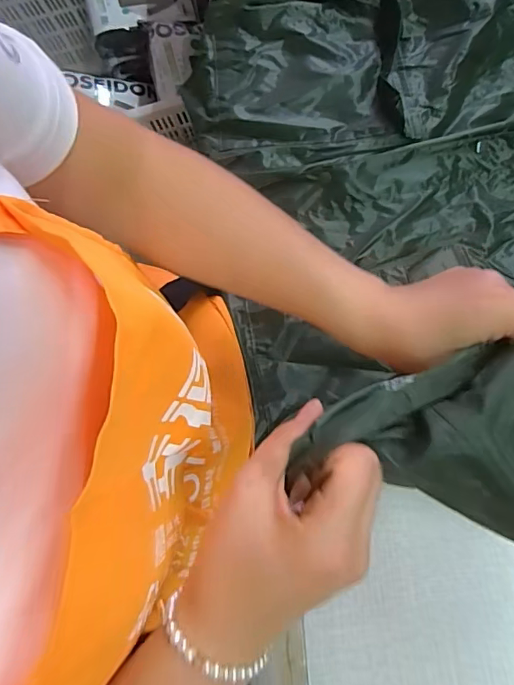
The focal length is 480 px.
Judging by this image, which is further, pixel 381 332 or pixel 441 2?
pixel 441 2

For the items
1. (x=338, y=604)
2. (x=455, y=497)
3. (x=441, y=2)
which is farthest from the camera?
(x=441, y=2)

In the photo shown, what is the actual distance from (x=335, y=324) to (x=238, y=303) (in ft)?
0.655

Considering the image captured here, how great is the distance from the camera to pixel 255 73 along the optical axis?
0.536m

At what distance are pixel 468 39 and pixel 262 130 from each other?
26.7 cm

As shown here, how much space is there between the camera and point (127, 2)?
3.703 feet

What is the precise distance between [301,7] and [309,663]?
680 millimetres

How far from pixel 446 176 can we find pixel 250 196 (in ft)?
0.939

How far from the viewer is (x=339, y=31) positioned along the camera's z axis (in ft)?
1.736

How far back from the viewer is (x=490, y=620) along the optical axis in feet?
1.436

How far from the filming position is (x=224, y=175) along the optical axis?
313 mm

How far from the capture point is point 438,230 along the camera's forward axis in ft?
1.577

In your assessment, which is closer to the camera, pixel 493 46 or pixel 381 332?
pixel 381 332

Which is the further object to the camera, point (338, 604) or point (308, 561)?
point (338, 604)

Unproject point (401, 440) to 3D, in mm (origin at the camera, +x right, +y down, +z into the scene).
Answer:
(75, 45, 242)

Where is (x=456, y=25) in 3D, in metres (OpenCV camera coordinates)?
(0.243, -0.385, 0.491)

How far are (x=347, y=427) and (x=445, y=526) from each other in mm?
281

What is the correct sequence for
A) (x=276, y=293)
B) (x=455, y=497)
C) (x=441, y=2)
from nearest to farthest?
1. (x=455, y=497)
2. (x=276, y=293)
3. (x=441, y=2)

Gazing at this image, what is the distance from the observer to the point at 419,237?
0.480 meters

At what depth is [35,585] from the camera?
0.209 m

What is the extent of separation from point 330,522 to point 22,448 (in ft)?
0.403

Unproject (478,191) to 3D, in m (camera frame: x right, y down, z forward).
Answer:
(0.248, -0.170, 0.480)

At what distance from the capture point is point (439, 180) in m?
0.482
